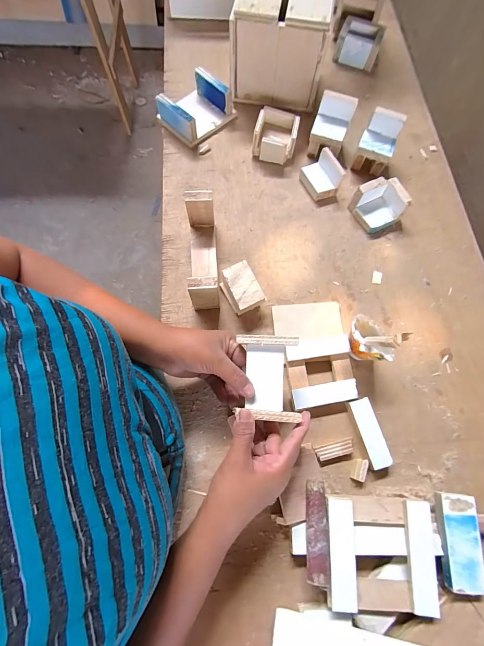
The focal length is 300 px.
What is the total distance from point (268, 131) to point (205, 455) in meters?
0.556

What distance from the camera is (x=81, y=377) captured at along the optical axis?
0.216 meters

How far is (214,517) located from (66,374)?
0.615 ft

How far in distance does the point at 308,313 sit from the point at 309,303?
2.0 centimetres

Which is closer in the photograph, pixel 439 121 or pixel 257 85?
pixel 257 85

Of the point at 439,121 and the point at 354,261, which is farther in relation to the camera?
the point at 439,121

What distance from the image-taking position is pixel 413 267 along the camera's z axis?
1.593 ft

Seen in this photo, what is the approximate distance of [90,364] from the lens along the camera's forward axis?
0.229m

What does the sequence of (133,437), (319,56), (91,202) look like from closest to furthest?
(133,437) → (319,56) → (91,202)

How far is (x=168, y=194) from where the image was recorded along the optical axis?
526 mm

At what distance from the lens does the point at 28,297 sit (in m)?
0.223

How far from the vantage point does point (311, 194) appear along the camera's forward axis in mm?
529

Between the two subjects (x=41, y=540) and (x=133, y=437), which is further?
(x=133, y=437)

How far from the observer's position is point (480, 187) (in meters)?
0.666

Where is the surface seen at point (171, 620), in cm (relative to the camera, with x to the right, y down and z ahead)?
(-6.1, 25.6, 24.8)

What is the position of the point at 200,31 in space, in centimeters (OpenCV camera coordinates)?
(-9.1, -63.8, 67.3)

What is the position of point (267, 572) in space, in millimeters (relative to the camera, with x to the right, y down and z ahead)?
(29, 297, 345)

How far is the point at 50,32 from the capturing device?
1.676 m

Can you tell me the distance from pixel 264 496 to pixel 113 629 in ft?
0.498

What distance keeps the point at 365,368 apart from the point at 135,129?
1.766 m

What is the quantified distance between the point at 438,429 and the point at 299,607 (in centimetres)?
27.8

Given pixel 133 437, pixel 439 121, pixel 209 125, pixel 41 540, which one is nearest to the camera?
pixel 41 540

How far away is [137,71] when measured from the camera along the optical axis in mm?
1787
